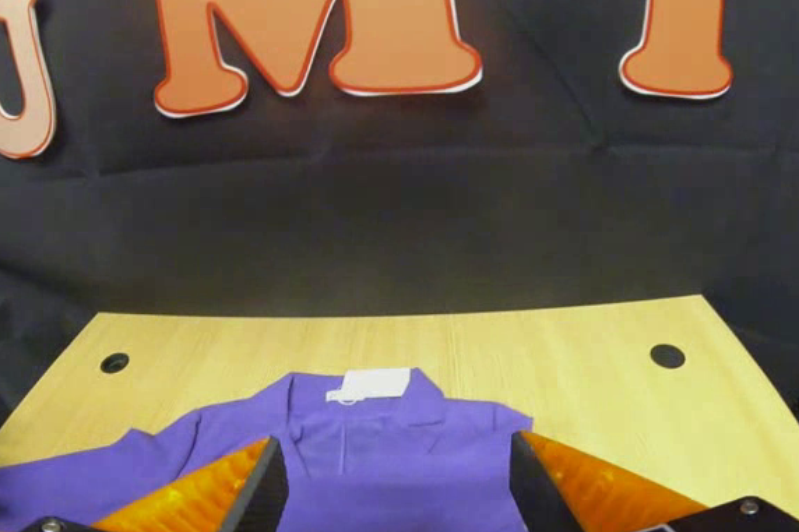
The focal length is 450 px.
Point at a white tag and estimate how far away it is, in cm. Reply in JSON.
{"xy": [368, 384], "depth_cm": 53.4}
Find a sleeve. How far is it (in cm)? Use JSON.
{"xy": [85, 481], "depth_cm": 37.3}
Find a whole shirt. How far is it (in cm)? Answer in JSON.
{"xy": [393, 522], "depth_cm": 34.5}
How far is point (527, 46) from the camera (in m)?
0.39
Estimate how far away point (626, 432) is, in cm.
42.6
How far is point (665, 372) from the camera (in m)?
0.50
